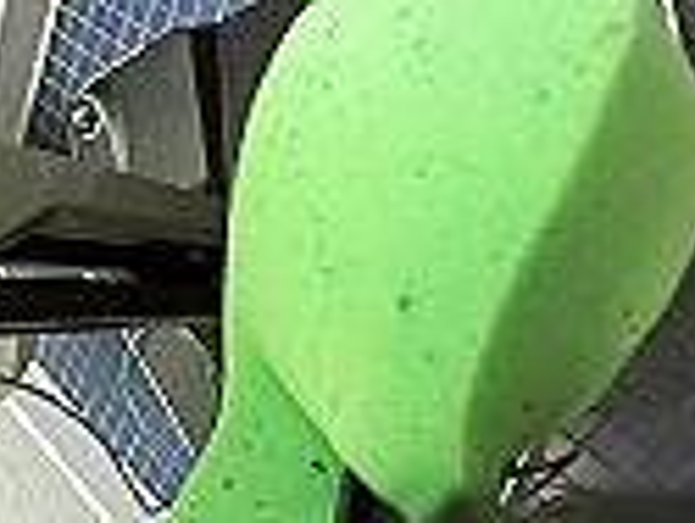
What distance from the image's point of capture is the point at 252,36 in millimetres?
543

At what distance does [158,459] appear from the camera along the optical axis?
3.479ft

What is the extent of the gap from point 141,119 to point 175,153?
0.072 metres

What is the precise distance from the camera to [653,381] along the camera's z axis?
65.2 cm

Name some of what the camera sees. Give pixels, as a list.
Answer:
- sponge [453,253]

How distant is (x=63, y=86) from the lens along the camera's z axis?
104.6 centimetres

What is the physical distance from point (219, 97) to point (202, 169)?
3.73 inches

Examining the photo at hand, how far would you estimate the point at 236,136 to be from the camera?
54.4cm

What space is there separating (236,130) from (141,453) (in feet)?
2.864

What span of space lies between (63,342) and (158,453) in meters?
0.372

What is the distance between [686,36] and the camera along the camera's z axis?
0.579 meters

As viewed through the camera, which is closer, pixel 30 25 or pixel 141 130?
pixel 141 130

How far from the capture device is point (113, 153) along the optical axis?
0.591 meters

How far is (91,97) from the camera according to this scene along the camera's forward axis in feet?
1.969

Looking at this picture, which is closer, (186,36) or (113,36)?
(186,36)

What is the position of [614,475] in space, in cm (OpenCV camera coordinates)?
(36.3, 29.3, 68.7)

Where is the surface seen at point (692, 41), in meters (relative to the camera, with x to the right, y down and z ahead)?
(0.387, -0.247, 0.577)

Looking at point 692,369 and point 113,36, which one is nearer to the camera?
point 692,369
